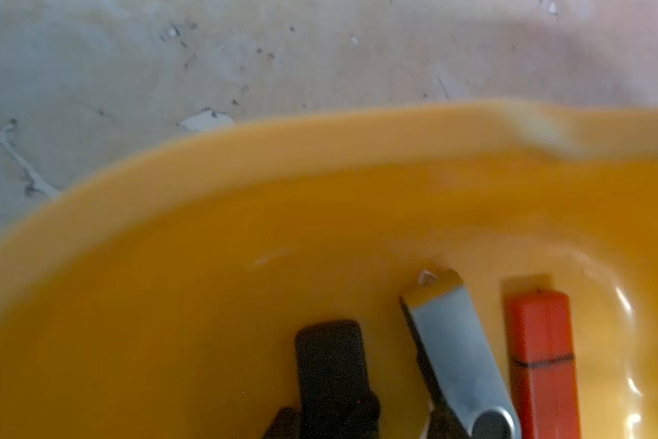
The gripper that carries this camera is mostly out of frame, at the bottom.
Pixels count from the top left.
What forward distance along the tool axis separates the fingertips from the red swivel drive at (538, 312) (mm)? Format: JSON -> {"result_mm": 18}
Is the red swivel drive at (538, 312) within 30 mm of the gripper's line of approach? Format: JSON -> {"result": false}
